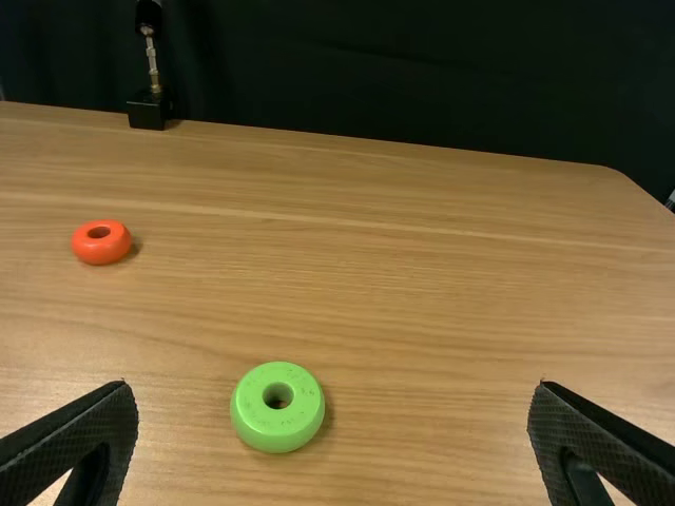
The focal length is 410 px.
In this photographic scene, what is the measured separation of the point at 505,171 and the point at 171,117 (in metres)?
0.480

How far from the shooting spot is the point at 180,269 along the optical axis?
0.335 meters

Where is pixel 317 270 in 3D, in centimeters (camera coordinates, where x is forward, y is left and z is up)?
(35.3, 1.1, -1.3)

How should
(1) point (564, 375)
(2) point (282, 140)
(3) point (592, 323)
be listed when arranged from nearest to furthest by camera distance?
1. (1) point (564, 375)
2. (3) point (592, 323)
3. (2) point (282, 140)

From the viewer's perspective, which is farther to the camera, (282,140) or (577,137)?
(577,137)

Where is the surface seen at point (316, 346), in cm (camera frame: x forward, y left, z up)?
(28.7, 1.0, -6.4)

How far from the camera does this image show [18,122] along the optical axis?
1.704ft

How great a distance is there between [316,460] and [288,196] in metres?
0.286

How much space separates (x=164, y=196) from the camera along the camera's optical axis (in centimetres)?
42.0

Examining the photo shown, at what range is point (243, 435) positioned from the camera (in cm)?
21.7

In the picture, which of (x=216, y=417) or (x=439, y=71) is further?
(x=439, y=71)

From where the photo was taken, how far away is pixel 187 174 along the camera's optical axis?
460mm

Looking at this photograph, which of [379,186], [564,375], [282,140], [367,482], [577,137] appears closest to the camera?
[367,482]

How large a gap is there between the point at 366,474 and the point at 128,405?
0.166 m

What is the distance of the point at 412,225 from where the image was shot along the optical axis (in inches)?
16.84

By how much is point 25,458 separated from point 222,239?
1.040ft

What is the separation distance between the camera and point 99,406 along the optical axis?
8.2 centimetres

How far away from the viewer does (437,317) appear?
32.3cm

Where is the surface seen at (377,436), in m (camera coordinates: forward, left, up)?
(0.238, -0.027, -0.106)

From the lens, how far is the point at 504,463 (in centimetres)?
23.4

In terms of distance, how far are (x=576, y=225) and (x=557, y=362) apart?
23.7cm

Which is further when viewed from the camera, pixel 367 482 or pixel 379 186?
pixel 379 186

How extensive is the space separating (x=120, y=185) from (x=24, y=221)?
0.095m
